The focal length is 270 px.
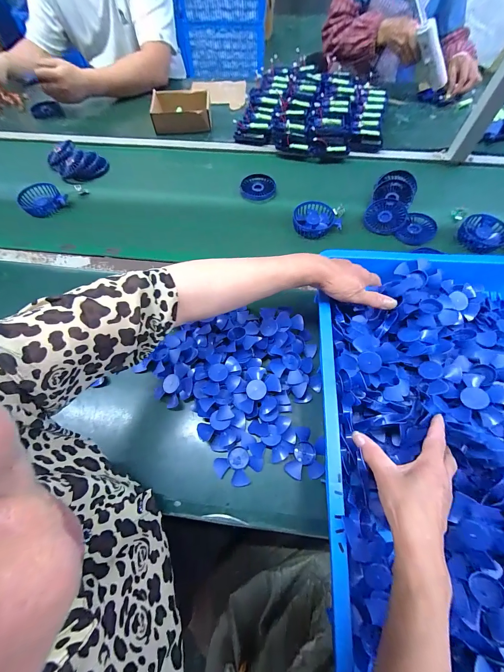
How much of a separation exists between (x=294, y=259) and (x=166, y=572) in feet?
1.309

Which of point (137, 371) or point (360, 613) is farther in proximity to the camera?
point (137, 371)

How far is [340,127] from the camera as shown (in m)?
0.716

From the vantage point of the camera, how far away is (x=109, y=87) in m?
0.824

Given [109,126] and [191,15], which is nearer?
[109,126]

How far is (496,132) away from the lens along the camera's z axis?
716 millimetres

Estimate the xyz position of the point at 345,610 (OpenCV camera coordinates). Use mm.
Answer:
(97, 286, 285)

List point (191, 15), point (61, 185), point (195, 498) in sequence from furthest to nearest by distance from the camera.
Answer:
1. point (191, 15)
2. point (61, 185)
3. point (195, 498)

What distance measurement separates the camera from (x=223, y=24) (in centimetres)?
196.4

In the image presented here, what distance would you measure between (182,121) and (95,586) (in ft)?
3.152

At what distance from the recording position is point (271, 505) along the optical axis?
0.387 m

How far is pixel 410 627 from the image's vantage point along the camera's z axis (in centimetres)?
22.8

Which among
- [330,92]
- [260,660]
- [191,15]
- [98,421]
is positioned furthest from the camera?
[191,15]

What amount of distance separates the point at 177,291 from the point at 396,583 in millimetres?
365

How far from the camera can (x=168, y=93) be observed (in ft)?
2.612

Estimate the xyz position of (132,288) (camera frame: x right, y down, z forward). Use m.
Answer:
(-0.131, -0.052, 0.300)

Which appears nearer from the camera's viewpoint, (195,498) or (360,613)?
(360,613)

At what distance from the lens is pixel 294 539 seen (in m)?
0.792

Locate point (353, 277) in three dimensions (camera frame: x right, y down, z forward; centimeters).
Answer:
(14.7, -8.4, 39.5)

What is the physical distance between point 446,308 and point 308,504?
0.356 m

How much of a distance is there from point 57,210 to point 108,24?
2.355 feet

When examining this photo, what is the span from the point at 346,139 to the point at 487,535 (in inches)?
33.11

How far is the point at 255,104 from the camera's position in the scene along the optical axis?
2.674ft
